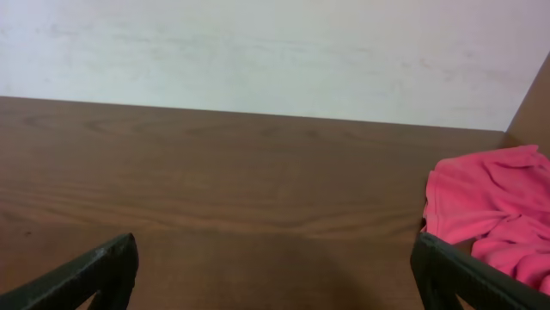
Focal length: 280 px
Question: Is the coral-red garment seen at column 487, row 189 less than 0.68 m from the gripper's fingertips? (yes/no)
Answer: Yes.

